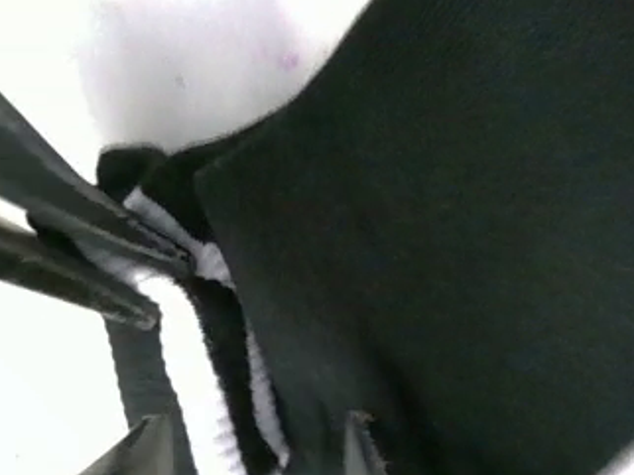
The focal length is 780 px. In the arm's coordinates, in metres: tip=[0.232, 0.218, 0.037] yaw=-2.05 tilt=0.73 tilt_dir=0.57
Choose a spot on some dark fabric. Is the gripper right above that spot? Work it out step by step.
Dark fabric: pixel (579, 180)
Spot straight below the gripper: (299, 402)
Error right in the image ≈ 0.046 m
Error up in the image ≈ 0.057 m
Image right, in the arm's axes = (cos(yaw), sin(yaw)) = (cos(-2.05), sin(-2.05)) = (-0.461, -0.887)
Image up, in the arm's axes = (-sin(yaw), cos(yaw)) = (0.887, -0.461)
Move = error right × image right + error up × image up = 0.046 × (-0.461, -0.887) + 0.057 × (0.887, -0.461) = (0.029, -0.067) m
New position = tip + move = (0.232, 0.218) + (0.029, -0.067) = (0.261, 0.151) m
Length of the move = √(0.029² + (-0.067)²) = 0.073 m
Lined up (within 0.02 m)? 0.073 ≥ 0.02, so no
